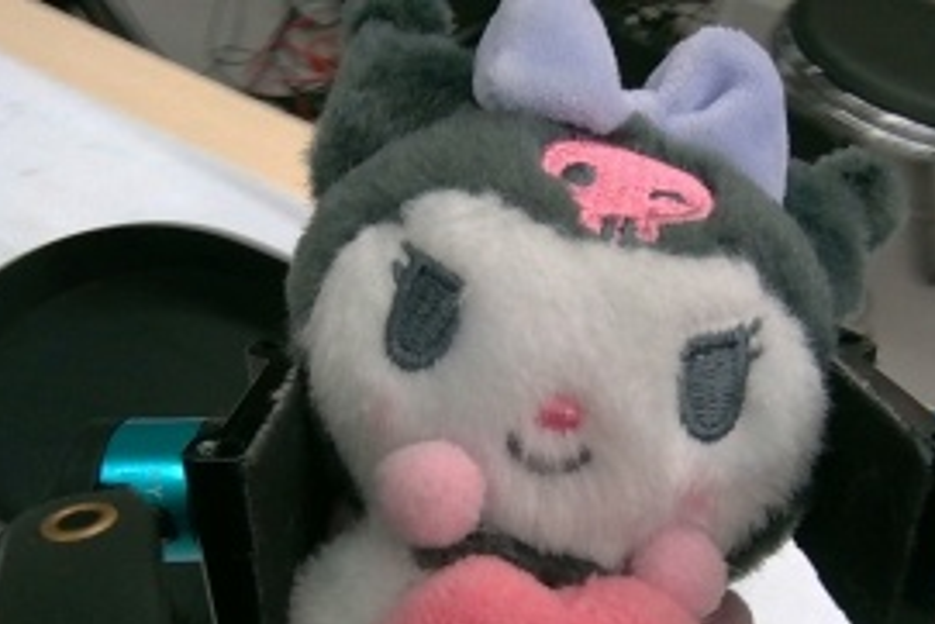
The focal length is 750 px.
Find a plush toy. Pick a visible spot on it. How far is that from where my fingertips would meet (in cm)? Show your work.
Where the fingertips would meet: pixel (551, 456), depth ≈ 11.2 cm
Plush toy: pixel (577, 267), depth ≈ 8.0 cm
Forward = object depth − fingertip depth = 8.0 − 11.2 = -3.2 cm
Right of the fingertips ≈ 0.0 cm
Down from the fingertips ≈ -2.2 cm
Distance = √(forward² + right² + down²) = √((-3.2)² + 0.0² + (-2.2)²) = 3.9 cm
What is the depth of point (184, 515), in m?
0.080
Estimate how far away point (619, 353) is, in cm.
7.9
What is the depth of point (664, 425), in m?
0.081
